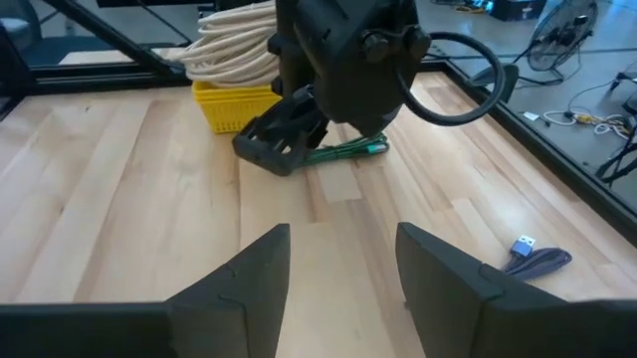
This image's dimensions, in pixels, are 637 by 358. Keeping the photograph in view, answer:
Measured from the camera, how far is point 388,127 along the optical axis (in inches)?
18.72

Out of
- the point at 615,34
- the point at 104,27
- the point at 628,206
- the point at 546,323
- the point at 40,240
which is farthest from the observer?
the point at 615,34

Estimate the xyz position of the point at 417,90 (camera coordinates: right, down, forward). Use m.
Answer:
(0.178, -0.158, 0.564)

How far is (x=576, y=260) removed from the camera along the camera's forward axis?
1.024 feet

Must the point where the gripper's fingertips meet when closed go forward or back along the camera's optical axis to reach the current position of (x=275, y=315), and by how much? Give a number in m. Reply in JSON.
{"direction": "back", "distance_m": 0.029}

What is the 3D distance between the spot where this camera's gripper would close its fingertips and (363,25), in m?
0.112

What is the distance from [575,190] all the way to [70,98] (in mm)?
733

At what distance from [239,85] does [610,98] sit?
314.1 centimetres

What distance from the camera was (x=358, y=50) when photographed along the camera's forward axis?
6.63 inches

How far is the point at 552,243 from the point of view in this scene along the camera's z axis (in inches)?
12.85

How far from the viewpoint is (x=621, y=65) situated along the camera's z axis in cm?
291.4

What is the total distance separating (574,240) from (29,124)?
0.704m

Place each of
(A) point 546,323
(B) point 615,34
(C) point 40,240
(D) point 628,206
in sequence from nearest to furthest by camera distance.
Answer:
1. (A) point 546,323
2. (C) point 40,240
3. (D) point 628,206
4. (B) point 615,34

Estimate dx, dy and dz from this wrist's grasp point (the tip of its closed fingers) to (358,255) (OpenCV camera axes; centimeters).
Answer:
(3.1, 5.2, 20.1)

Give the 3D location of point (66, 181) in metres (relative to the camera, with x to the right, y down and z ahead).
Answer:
(-0.293, 0.000, 0.377)

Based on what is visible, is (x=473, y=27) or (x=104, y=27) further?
(x=473, y=27)

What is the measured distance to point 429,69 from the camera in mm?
626

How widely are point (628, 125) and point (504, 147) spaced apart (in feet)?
8.175

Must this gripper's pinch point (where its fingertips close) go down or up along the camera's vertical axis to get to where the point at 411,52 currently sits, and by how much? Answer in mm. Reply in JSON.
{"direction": "up", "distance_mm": 89}

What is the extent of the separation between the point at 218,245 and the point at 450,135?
0.349m

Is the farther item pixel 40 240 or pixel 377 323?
pixel 40 240

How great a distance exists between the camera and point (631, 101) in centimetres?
232.8

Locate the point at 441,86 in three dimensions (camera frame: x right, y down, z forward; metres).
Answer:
(0.228, -0.173, 0.583)

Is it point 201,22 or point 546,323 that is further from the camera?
point 201,22

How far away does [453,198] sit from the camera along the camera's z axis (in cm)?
37.0

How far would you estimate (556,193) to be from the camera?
0.380 m

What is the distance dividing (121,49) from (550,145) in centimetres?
64.3
